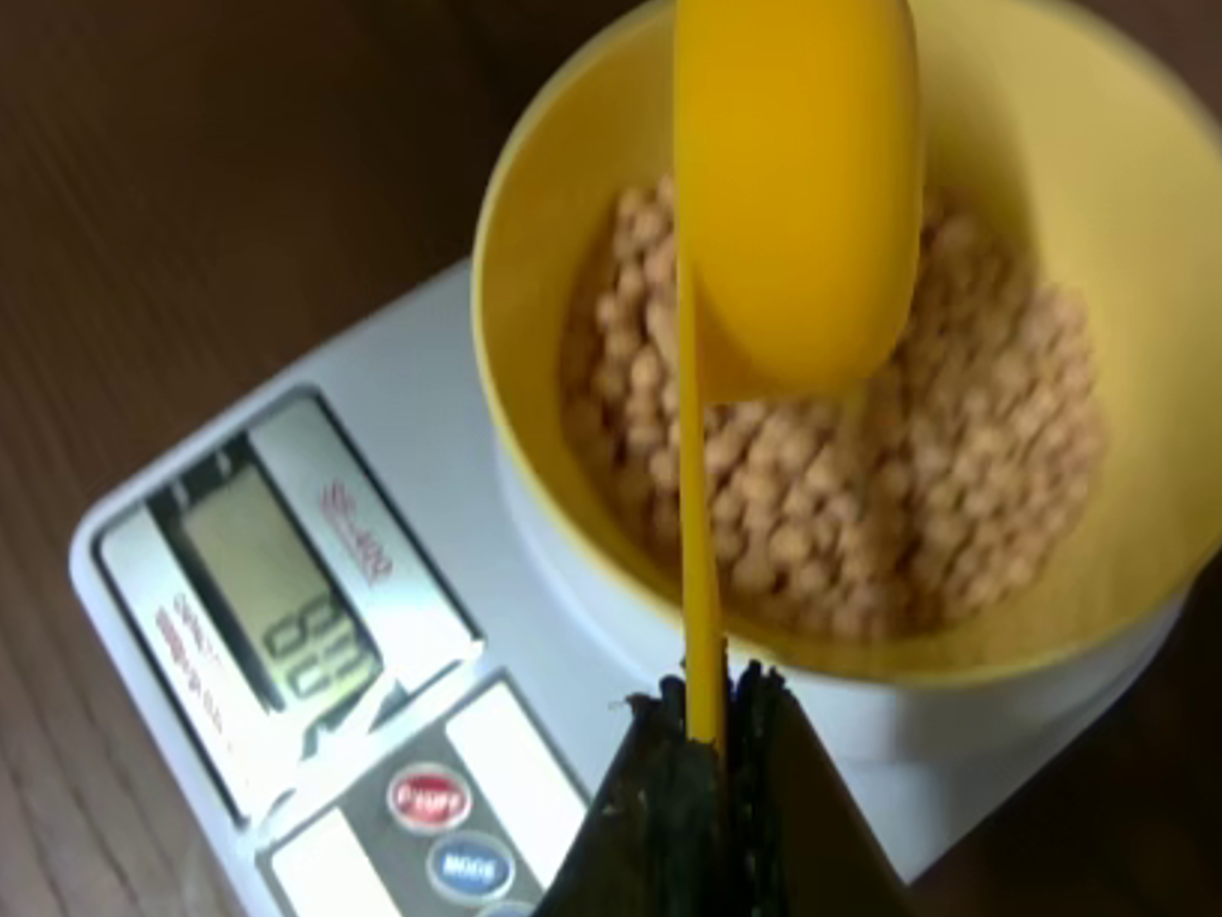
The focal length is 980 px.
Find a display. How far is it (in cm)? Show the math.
Pixel: (306, 642)
Edge pixels: (237, 621), (320, 567)
Apparent span = √((320 - 237)² + (621 - 567)²) = 99 px
True span ≈ 1.9 cm
Distance from the camera = focal length × true span / apparent span = 980 × 1.9 / 99 = 18.8 cm
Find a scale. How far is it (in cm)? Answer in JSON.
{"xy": [381, 663], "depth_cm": 18.3}
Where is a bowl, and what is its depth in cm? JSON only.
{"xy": [1073, 139], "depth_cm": 16.4}
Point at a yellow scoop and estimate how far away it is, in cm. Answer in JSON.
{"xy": [801, 151], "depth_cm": 10.9}
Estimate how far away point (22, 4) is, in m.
0.264
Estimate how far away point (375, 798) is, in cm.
17.6
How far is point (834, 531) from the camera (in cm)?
16.4
